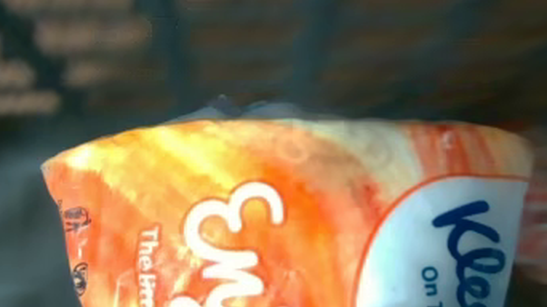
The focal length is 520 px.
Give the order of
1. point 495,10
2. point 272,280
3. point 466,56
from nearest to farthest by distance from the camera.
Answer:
point 272,280 → point 495,10 → point 466,56

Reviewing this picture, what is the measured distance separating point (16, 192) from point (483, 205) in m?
0.17

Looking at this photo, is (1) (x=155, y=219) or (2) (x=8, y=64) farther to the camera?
(2) (x=8, y=64)

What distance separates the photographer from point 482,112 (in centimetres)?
20.0

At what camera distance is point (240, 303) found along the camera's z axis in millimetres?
66

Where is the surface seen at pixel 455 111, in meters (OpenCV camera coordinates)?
(0.070, -0.016, 0.196)

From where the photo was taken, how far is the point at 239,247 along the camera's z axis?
6.7 cm

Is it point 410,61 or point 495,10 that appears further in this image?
point 410,61

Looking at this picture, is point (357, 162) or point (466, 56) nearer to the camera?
point (357, 162)

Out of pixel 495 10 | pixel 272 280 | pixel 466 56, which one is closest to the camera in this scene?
pixel 272 280

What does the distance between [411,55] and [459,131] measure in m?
0.08

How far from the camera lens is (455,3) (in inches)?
4.71

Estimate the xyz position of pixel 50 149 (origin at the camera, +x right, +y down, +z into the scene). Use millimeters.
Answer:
(-80, -1, 189)

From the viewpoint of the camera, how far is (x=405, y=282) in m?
0.07

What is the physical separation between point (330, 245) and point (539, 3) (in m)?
0.09

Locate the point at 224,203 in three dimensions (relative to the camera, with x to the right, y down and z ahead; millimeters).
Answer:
(-6, 7, 69)

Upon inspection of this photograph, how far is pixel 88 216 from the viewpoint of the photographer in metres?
0.07

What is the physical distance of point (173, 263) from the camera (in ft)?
0.23

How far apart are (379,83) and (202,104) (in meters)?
0.06

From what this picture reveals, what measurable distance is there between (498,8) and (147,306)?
0.339 feet

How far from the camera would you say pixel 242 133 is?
0.07m

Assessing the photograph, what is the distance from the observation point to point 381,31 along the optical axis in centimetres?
13.2

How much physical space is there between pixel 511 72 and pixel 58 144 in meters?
0.16
